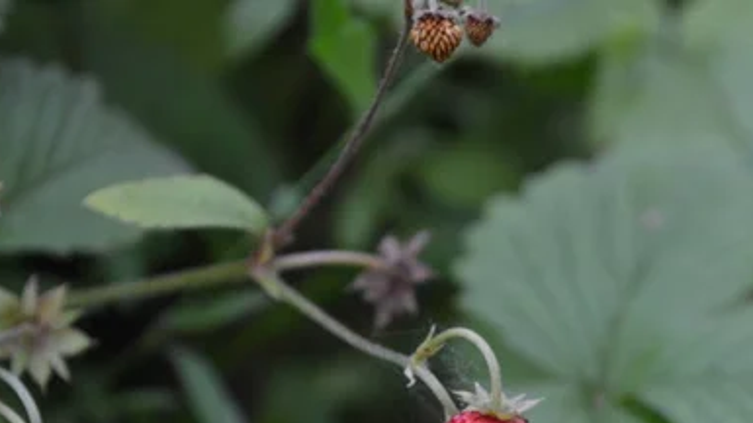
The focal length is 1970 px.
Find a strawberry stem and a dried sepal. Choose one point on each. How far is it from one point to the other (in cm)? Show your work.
Strawberry stem: pixel (351, 335), depth ≈ 19.5 cm
Dried sepal: pixel (38, 331), depth ≈ 20.3 cm
Gap in the image plane ≈ 3.3 cm
Depth gap = 20.3 − 19.5 = 0.8 cm
Straight-line distance = √(gap in the image plane² + depth gap²) = √(3.3² + 0.8²) = 3.4 cm
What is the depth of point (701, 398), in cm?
22.7
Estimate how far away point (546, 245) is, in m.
0.252
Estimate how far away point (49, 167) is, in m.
0.232
